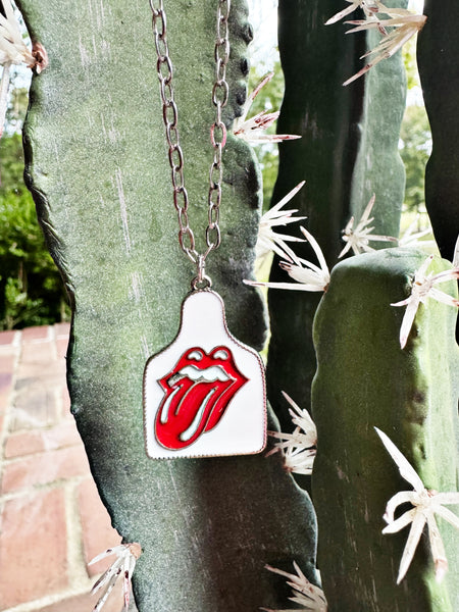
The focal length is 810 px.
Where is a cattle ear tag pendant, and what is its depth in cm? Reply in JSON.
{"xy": [203, 389], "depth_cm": 22.7}
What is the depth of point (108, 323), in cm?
23.1
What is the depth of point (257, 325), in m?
0.251
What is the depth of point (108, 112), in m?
0.223
